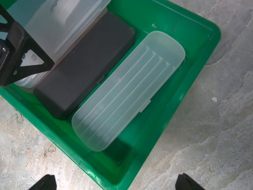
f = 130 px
State whether the green storage box at (x=200, y=35) appears left or right of the gripper.
right
What up/down adjustment of the end effector, in its own frame, centers it on the black case at (x=85, y=71), in centimeters?
4.3 up
how far is the green storage box at (x=200, y=35) off the gripper line vertically in the hand cam
[centimeters]
9.3 up
How far left or right should I steer the arm to line up with the black case at (x=85, y=71), in centimeters?
4.8 left
Depth estimate for the green storage box at (x=200, y=35), please. [centimeters]
18.6
